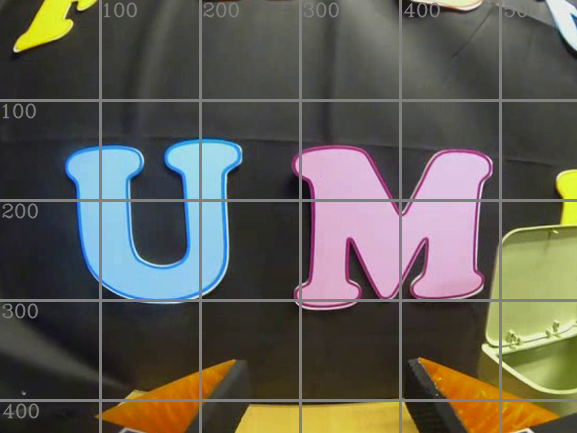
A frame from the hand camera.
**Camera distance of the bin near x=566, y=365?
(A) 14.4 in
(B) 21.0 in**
A

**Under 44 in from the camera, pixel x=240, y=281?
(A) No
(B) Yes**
B

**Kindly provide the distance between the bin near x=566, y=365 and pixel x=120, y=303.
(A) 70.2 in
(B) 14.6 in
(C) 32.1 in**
C

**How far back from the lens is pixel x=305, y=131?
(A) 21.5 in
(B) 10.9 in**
A

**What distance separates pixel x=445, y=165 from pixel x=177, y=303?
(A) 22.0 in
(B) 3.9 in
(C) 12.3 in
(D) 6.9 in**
A

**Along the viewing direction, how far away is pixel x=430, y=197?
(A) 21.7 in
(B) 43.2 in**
A

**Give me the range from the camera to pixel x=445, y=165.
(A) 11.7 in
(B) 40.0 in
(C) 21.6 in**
C

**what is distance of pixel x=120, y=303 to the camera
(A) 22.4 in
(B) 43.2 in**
A

